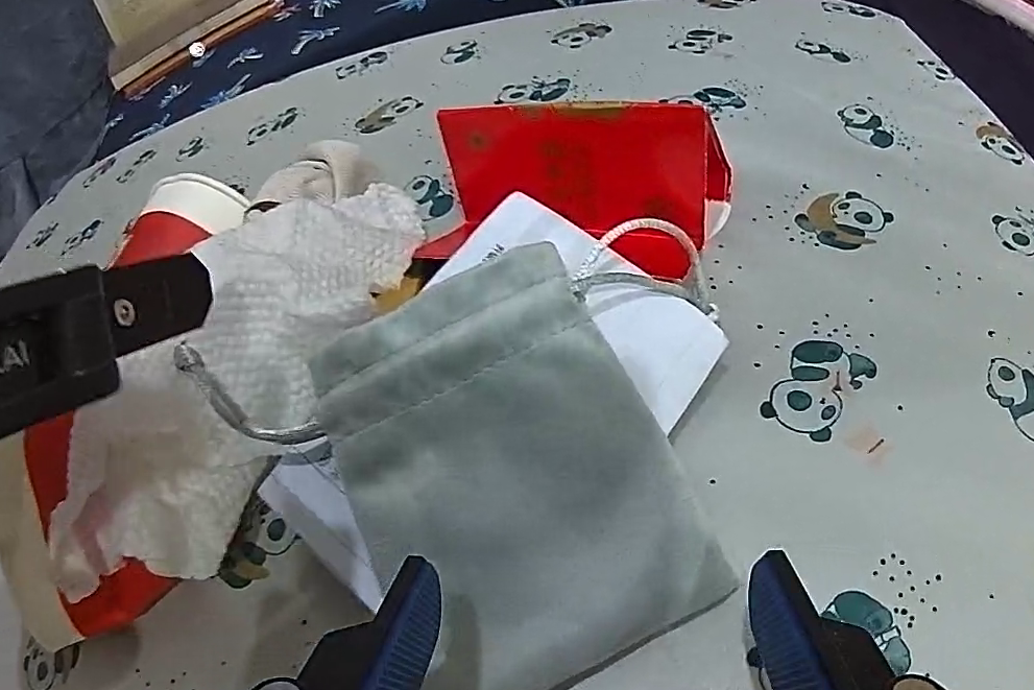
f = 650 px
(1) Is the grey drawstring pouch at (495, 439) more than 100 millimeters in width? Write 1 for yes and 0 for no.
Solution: 0
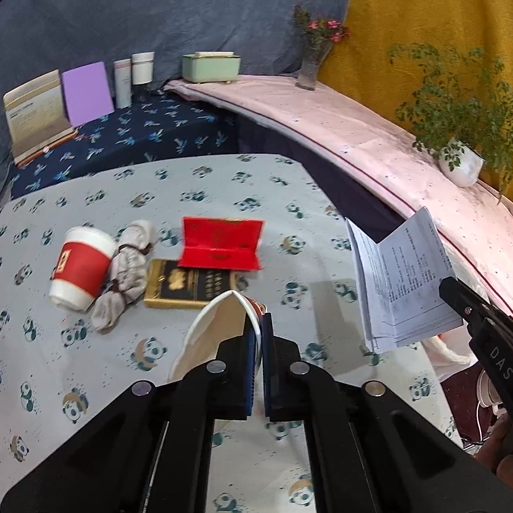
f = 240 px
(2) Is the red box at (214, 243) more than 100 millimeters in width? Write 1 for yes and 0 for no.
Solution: 0
